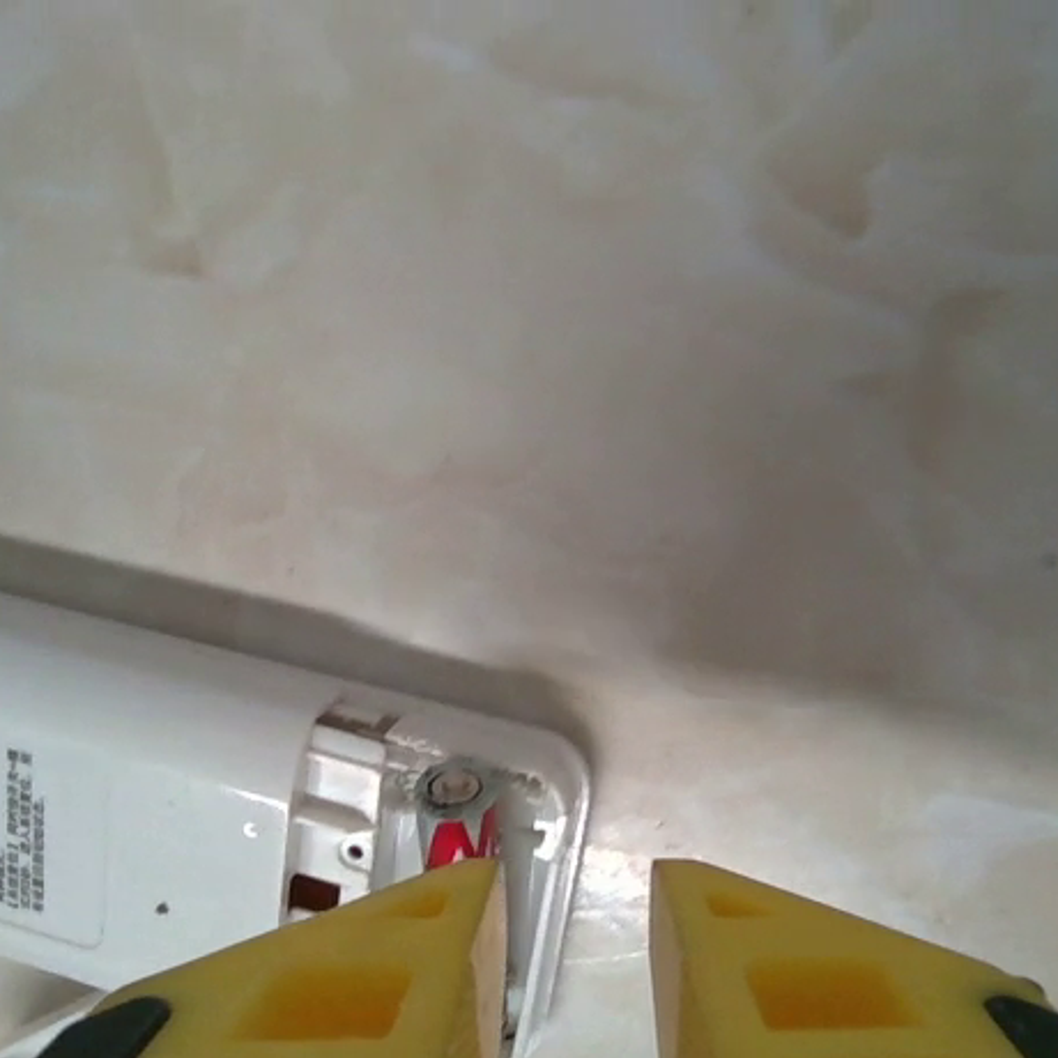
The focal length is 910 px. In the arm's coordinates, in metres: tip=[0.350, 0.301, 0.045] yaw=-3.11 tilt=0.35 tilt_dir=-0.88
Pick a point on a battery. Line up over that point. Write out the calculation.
Battery: pixel (458, 792)
Spot straight below the gripper: (629, 777)
Offset right in the picture ≈ -0.021 m
Offset up in the picture ≈ 0.002 m
Picture right, in the arm's axes = (cos(yaw), sin(yaw)) = (cos(-3.11), sin(-3.11)) = (-1.000, -0.032)
Picture up, in the arm's axes = (-sin(yaw), cos(yaw)) = (0.032, -1.000)
Move = offset right · picture right + offset up · picture up = -0.021 · (-1.000, -0.032) + 0.002 · (0.032, -1.000) = (0.021, -0.001) m
Goal = tip + move = (0.350, 0.301) + (0.021, -0.001) = (0.371, 0.300) m
Length of the move = √(0.021² + (-0.001)²) = 0.021 m
Lined up before the move (within 0.02 m)? 0.021 ≥ 0.02, so no
